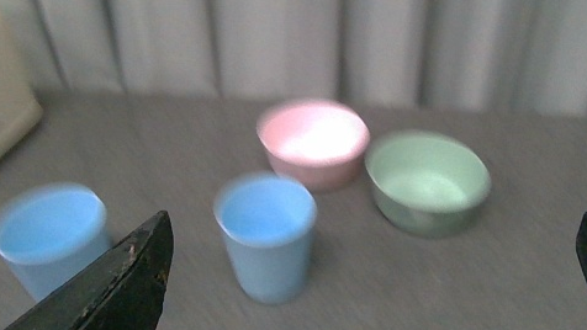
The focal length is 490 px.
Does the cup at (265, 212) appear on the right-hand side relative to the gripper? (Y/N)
N

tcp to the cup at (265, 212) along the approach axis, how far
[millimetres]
253 mm along the approach axis.

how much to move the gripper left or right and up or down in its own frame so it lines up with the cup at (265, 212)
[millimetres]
It's 61 mm left and 220 mm down in the gripper's frame.

